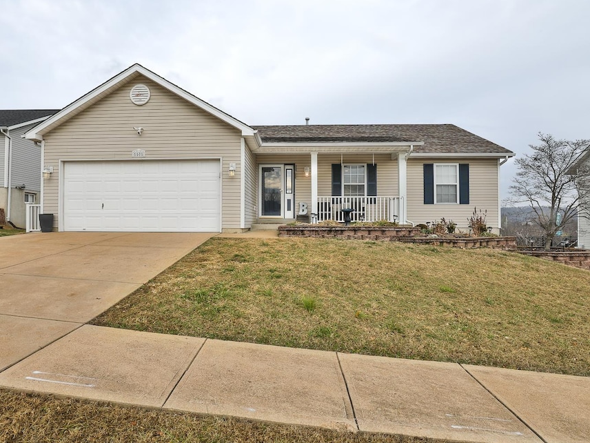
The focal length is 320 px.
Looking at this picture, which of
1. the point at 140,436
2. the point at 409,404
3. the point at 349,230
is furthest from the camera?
the point at 349,230

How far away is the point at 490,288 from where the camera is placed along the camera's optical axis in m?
5.68

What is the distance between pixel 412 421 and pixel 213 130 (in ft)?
31.2

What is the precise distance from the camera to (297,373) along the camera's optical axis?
9.02 feet

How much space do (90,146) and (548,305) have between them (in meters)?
12.2

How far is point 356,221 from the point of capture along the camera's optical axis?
11.6 m

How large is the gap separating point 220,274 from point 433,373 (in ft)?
11.1

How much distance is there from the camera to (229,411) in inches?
83.9

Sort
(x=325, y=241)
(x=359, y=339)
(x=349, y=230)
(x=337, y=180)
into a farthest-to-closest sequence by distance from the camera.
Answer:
(x=337, y=180) → (x=349, y=230) → (x=325, y=241) → (x=359, y=339)

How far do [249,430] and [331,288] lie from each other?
3.03 metres

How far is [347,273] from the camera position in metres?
5.62

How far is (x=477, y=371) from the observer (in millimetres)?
3132

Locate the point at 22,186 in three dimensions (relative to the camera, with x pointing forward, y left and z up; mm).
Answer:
(15892, 14375, 1836)

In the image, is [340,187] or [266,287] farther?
[340,187]

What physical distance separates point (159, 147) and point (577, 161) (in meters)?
18.4

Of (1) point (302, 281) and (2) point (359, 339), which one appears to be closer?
(2) point (359, 339)

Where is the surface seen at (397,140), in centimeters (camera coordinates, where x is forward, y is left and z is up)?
(1142, -357, 285)

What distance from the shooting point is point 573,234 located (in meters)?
20.8

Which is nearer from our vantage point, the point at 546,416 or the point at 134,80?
the point at 546,416

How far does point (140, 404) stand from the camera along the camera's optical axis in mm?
2103

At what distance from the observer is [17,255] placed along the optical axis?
239 inches

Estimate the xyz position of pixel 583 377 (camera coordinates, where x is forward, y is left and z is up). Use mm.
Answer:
(3227, -2736, -1485)

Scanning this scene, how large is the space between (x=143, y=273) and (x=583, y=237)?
21293 mm
